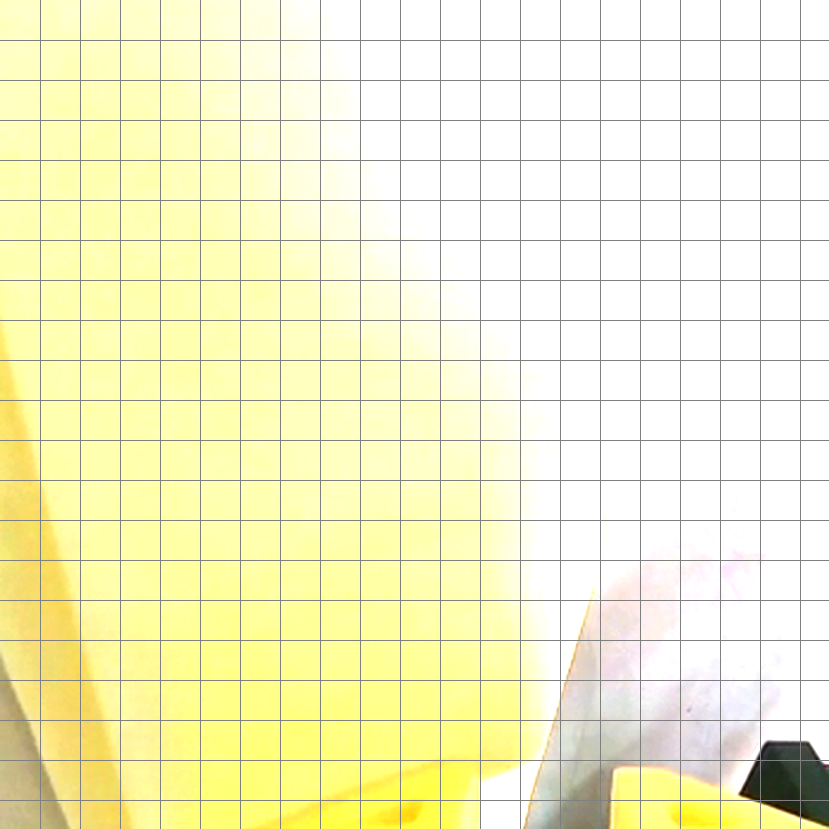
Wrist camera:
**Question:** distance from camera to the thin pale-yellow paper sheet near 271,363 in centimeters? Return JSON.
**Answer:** {"answer_cm": 7.8}

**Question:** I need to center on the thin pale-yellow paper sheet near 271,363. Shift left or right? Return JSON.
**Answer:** {"answer": "left"}

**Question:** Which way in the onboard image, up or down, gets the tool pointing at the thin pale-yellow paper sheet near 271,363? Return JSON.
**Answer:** {"answer": "up"}

